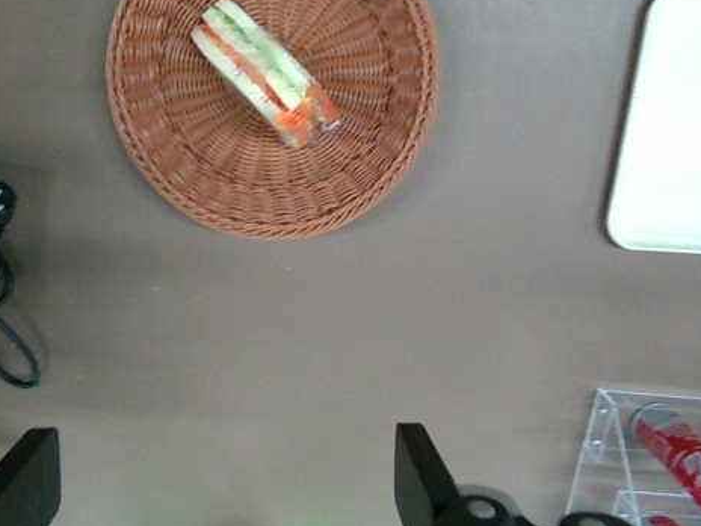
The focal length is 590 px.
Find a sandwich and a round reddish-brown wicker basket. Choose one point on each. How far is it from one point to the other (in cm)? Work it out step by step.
Sandwich: pixel (266, 74), depth ≈ 46.1 cm
Round reddish-brown wicker basket: pixel (188, 150), depth ≈ 56.9 cm
Offset in the image plane ≈ 9.8 cm
Depth offset = 56.9 - 46.1 = 10.8 cm
Distance = √(offset in the image plane² + depth offset²) = √(9.8² + 10.8²) = 14.6 cm
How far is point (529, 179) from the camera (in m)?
0.60
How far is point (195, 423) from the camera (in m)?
0.66
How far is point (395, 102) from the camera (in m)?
0.55
